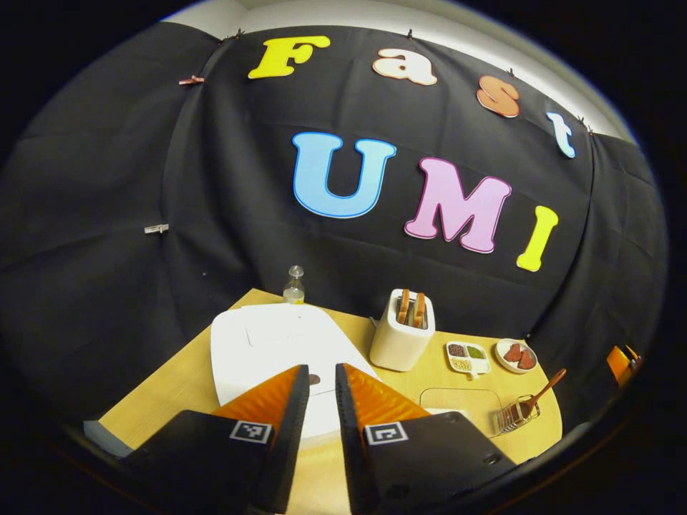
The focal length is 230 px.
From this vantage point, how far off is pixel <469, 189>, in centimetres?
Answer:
62.4 cm
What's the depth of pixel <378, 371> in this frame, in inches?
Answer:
19.9 in
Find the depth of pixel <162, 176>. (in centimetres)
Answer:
59.1 cm
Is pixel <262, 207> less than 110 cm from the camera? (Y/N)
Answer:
Y
